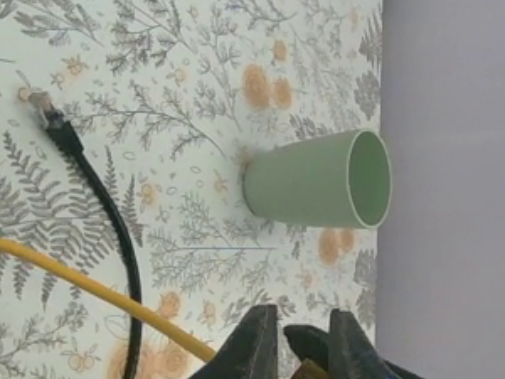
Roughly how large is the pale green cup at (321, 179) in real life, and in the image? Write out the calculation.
Physical size ≈ 11.9 cm
Opposite edges: (244, 179), (389, 179)
Size in the image = 389 - 244 = 145 px
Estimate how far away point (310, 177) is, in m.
0.502
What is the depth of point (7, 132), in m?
0.365
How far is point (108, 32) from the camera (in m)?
0.429
